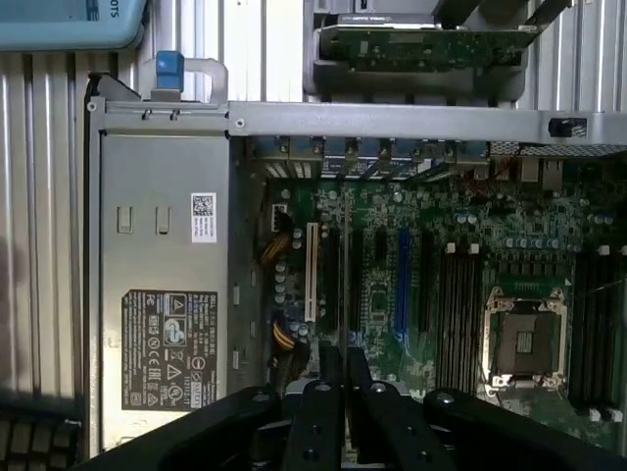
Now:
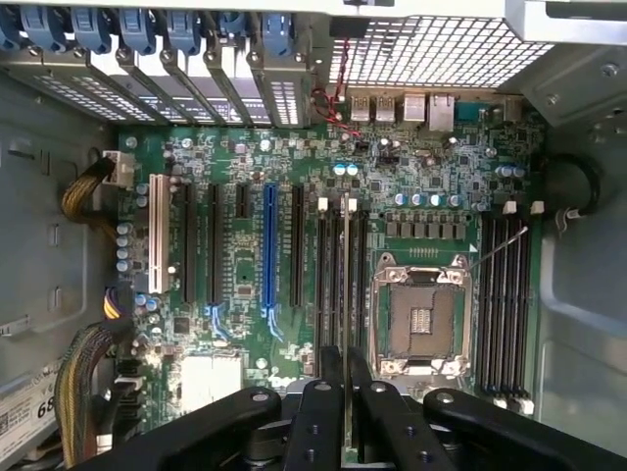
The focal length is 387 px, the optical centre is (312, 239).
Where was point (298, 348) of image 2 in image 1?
[422, 365]
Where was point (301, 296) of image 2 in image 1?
[428, 323]
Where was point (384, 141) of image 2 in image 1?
[499, 196]
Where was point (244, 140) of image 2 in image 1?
[380, 193]
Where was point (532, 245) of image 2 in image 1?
[617, 280]
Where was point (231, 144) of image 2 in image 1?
[369, 196]
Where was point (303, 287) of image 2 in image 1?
[428, 315]
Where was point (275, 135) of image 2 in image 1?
[406, 188]
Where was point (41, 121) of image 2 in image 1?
[251, 190]
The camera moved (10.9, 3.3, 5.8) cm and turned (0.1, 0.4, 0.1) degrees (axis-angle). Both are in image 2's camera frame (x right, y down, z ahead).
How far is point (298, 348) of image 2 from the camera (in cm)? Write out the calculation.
Same point in image 1: (422, 365)
Lens distortion: small
With the camera's turn undone = (422, 365) rotated by (-0.1, -0.4, -0.1) degrees = (419, 365)
Parallax in x = 419 - 298 = 121 px
Pixels from centre = 419 - 312 = 107 px
Depth = (focal length * move right - pixels from centre * move ahead) / parallax = (387 * 10.9 - 107 * 5.8) / 121 = (4218.3 - 620.6) / 121 = 3597.7 / 121 = 29.7 cm
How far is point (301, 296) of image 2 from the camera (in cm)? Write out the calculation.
Same point in image 1: (428, 323)
Lens distortion: small
With the camera's turn undone = (428, 323) rotated by (-0.1, -0.4, -0.1) degrees = (425, 323)
Parallax in x = 425 - 301 = 124 px
Pixels from centre = 425 - 312 = 113 px
Depth = (focal length * move right - pixels from centre * move ahead) / parallax = (387 * 10.9 - 113 * 5.8) / 124 = (4218.3 - 655.4) / 124 = 3562.9 / 124 = 28.7 cm
